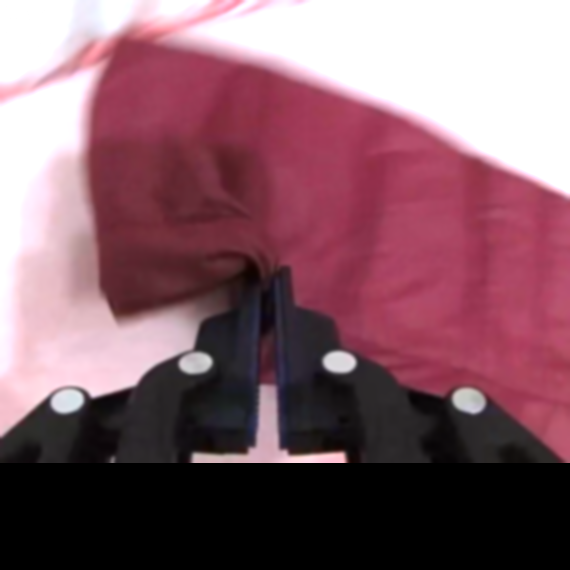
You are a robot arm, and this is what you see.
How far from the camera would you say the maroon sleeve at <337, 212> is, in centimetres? Somewhere near 17.5 centimeters.
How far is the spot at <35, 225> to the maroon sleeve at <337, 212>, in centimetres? Close to 12.2 centimeters.
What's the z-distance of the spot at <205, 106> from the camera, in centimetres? It's about 17.6 centimeters away.
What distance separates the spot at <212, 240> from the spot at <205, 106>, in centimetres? Somewhere around 7.1 centimeters.
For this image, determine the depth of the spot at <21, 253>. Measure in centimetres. That's 12.9 centimeters.
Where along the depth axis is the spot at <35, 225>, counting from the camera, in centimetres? Around 13.6 centimeters.
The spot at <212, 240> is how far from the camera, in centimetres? Close to 13.7 centimeters.
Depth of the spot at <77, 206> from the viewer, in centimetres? Maybe 14.6 centimeters.
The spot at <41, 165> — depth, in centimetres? 14.6 centimeters from the camera.
